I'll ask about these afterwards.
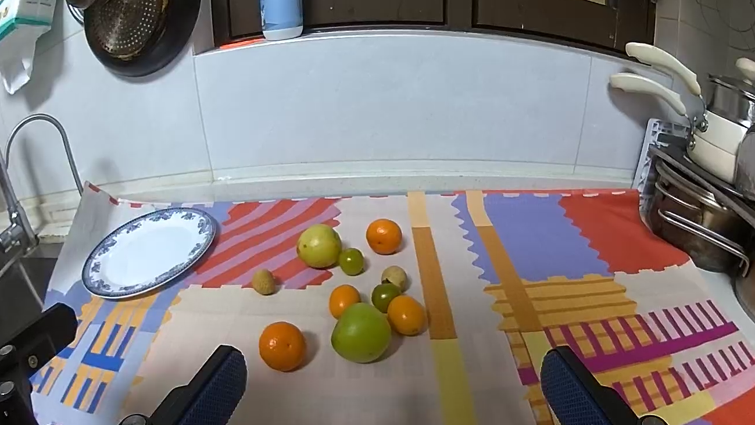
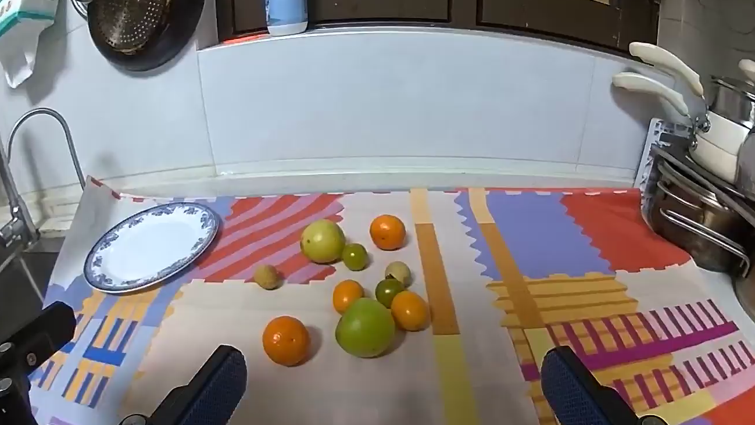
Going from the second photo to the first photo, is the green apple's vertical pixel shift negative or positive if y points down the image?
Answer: positive
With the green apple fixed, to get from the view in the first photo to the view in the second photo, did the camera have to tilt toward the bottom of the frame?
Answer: yes
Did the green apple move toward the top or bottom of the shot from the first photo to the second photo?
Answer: top
